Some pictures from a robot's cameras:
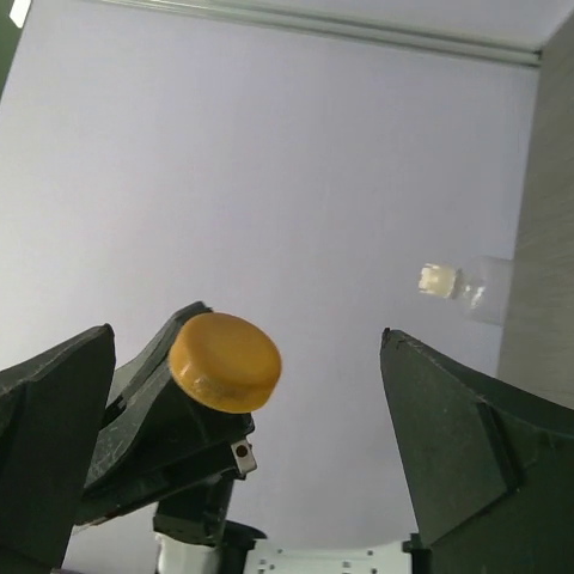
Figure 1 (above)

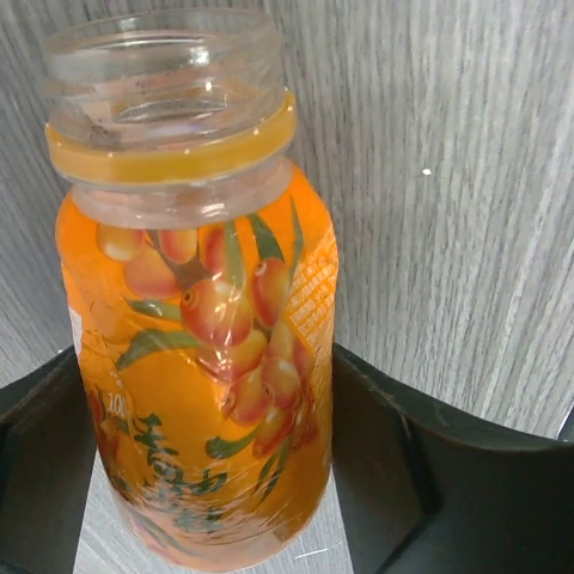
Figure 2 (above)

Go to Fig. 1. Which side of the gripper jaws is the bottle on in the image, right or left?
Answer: Right.
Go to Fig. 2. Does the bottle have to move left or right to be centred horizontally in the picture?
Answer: Right.
